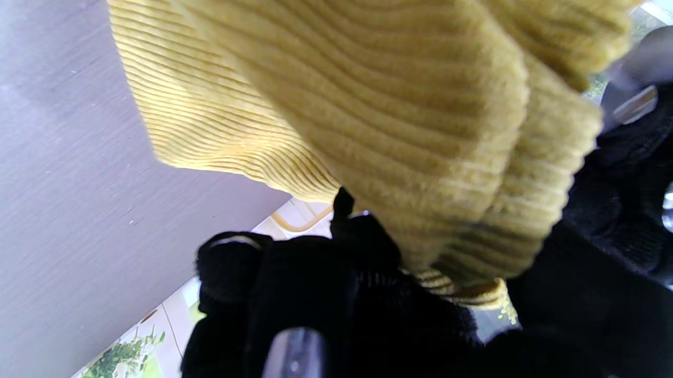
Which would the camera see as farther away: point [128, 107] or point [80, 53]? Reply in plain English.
Between point [80, 53] and point [128, 107], the one that lies farther from the camera is point [128, 107].
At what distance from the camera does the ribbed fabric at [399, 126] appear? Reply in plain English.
The ribbed fabric at [399, 126] lies at roughly 6.7cm from the camera.
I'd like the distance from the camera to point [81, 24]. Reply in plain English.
In camera coordinates, point [81, 24] has a depth of 16.1cm.
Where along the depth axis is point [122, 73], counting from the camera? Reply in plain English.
The camera sees point [122, 73] at a depth of 19.4cm.
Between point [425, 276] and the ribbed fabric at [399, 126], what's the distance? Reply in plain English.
A straight line from point [425, 276] to the ribbed fabric at [399, 126] would be 3.9cm long.
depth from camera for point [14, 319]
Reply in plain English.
Point [14, 319] sits 29.8cm from the camera.
